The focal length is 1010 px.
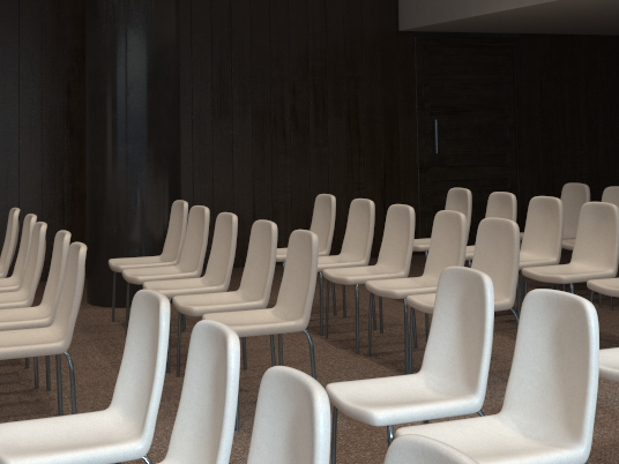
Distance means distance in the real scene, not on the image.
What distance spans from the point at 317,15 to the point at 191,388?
802 centimetres

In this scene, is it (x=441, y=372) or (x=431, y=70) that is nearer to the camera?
(x=441, y=372)

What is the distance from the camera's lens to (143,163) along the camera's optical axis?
27.0 ft

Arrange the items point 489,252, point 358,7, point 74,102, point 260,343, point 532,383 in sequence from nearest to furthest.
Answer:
point 532,383, point 489,252, point 260,343, point 74,102, point 358,7

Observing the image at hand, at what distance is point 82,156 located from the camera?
9.76 m

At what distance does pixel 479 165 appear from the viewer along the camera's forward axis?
11.6 metres

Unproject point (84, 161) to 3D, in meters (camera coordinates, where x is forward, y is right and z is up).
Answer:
(9.78, -2.18, 0.68)

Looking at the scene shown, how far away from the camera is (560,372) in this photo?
340 centimetres

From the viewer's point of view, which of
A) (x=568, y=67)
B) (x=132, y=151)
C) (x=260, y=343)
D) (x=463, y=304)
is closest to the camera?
(x=463, y=304)

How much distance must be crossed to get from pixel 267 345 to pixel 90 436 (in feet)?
11.4

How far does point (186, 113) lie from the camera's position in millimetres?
10129

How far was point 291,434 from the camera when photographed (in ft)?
7.88

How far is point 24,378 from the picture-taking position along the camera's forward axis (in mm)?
6092

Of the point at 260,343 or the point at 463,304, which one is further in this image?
the point at 260,343

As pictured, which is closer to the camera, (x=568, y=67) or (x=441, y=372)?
(x=441, y=372)

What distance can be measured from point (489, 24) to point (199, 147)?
329cm

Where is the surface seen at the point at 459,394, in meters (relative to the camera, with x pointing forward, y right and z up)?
(3.84, 0.54, -0.58)

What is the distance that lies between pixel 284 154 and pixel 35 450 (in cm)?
750

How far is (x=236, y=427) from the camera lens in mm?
5046

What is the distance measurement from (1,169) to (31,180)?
0.99 ft

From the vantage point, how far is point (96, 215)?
833cm

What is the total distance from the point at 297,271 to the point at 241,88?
5.19 metres

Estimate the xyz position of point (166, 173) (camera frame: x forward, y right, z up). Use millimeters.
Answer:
(8357, -1176, 479)
